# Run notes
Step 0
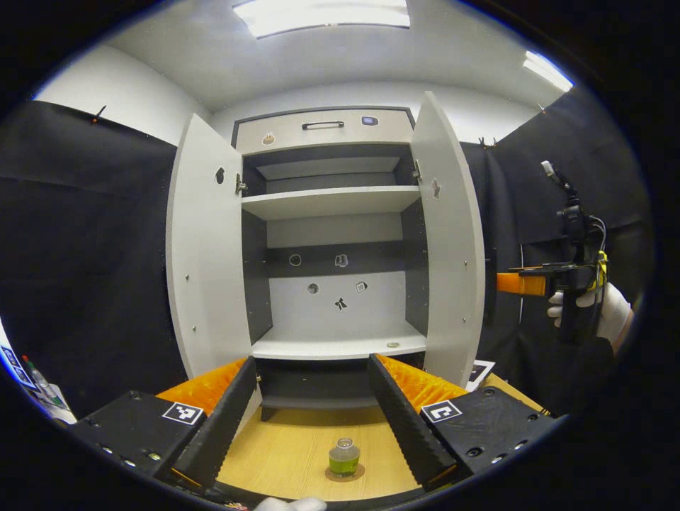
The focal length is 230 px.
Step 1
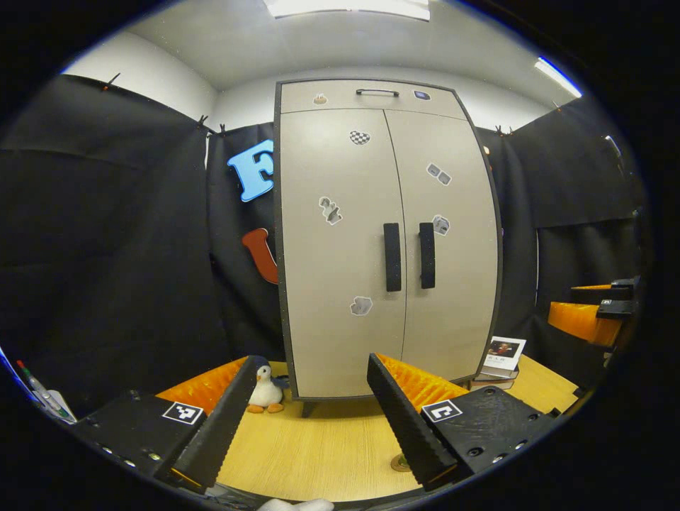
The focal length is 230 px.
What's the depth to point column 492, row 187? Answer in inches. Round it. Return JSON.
{"result_in": 18}
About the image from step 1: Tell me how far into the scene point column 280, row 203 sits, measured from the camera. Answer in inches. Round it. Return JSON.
{"result_in": 17}
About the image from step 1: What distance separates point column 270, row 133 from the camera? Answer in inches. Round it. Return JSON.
{"result_in": 38}
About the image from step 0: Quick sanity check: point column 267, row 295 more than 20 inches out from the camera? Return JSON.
{"result": true}
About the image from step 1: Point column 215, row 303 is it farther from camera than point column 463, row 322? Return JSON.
{"result": true}
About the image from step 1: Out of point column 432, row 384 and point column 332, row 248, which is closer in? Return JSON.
{"result": "point column 432, row 384"}
